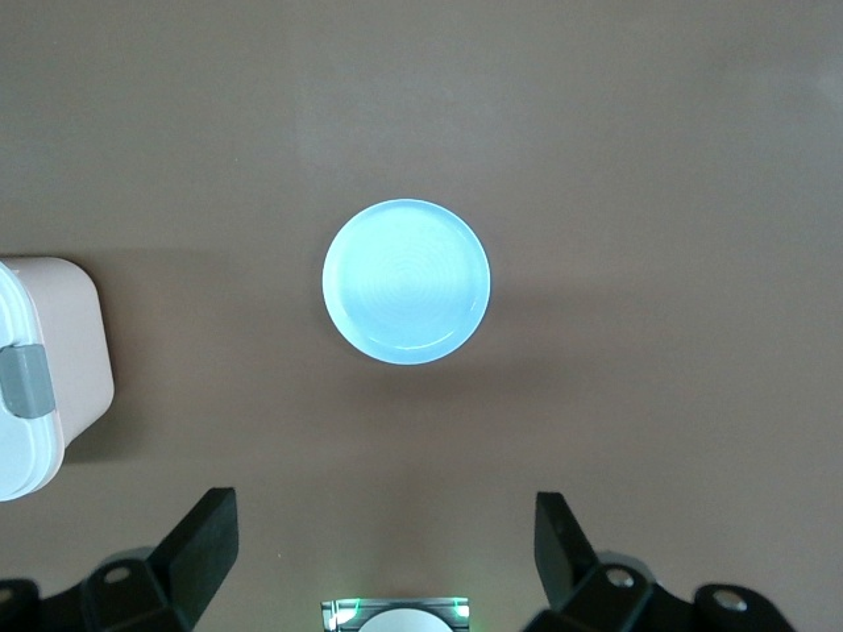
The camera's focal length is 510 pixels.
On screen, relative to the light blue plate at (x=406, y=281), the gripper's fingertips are lower.
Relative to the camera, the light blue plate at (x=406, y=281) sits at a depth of 57.5 centimeters.
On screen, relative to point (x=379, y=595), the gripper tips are higher.
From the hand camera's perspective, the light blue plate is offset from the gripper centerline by 5.3 centimeters up.
